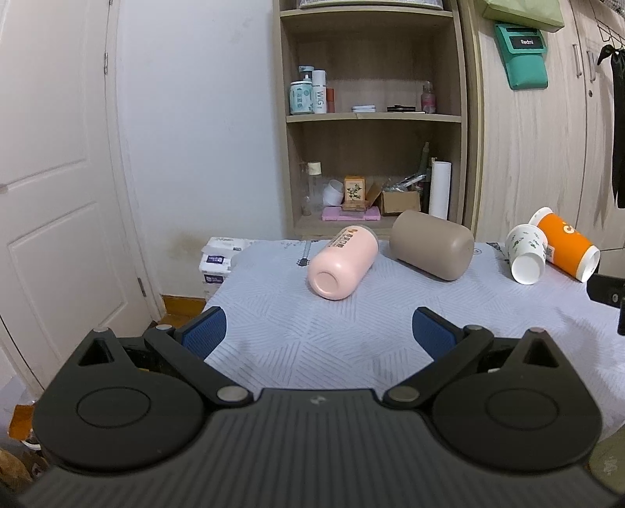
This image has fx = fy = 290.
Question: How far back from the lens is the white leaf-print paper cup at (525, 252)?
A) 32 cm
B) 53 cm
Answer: A

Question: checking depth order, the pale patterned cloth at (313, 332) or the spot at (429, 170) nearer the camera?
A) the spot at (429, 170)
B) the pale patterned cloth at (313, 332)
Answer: B

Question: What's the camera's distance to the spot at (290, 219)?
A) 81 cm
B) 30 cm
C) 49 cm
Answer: A

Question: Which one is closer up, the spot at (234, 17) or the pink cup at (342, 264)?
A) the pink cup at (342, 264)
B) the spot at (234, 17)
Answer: A

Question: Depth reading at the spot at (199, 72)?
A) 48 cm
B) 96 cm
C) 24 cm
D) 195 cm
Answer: B

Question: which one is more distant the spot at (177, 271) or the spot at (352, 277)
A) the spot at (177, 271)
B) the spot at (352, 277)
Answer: A

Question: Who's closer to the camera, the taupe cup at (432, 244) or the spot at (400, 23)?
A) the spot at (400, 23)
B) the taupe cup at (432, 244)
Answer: B

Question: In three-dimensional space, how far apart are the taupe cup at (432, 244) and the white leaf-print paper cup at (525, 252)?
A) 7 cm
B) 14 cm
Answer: B

